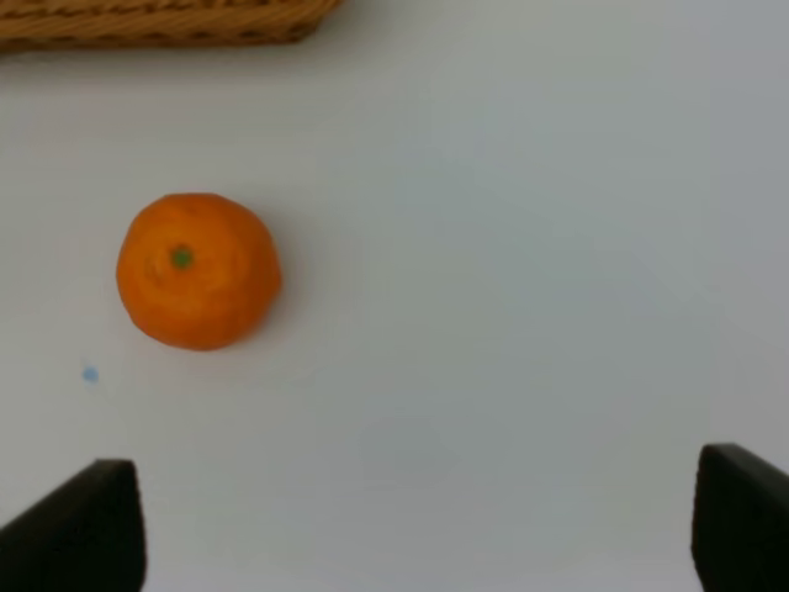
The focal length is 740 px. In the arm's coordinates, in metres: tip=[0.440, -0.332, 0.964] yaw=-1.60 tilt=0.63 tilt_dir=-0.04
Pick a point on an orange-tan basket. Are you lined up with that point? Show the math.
Orange-tan basket: pixel (162, 21)
Where the gripper would land if lowered straight down: (396, 487)
Error right in the picture: about -0.109 m
Error up in the picture: about 0.214 m
Picture right, in the arm's axes = (cos(yaw), sin(yaw)) = (cos(-1.60), sin(-1.60)) = (-0.029, -1.000)
Picture up, in the arm's axes = (-sin(yaw), cos(yaw)) = (1.000, -0.029)
Move = error right * picture right + error up * picture up = -0.109 * (-0.029, -1.000) + 0.214 * (1.000, -0.029) = (0.217, 0.103) m
New position = tip + move = (0.440, -0.332) + (0.217, 0.103) = (0.657, -0.229) m
Distance to move = sqrt(0.217^2 + 0.103^2) = 0.240 m
Lined up (within 0.02 m)? 0.240 >= 0.02, so no
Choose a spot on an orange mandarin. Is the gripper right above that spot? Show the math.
Orange mandarin: pixel (197, 271)
Where the gripper would land if lowered straight down: (396, 487)
Error right in the picture: about -0.089 m
Error up in the picture: about 0.094 m
Picture right, in the arm's axes = (cos(yaw), sin(yaw)) = (cos(-1.60), sin(-1.60)) = (-0.029, -1.000)
Picture up, in the arm's axes = (-sin(yaw), cos(yaw)) = (1.000, -0.029)
Move = error right * picture right + error up * picture up = -0.089 * (-0.029, -1.000) + 0.094 * (1.000, -0.029) = (0.097, 0.086) m
New position = tip + move = (0.440, -0.332) + (0.097, 0.086) = (0.537, -0.246) m
Distance to move = sqrt(0.097^2 + 0.086^2) = 0.130 m
Lined up (within 0.02 m)? 0.130 >= 0.02, so no
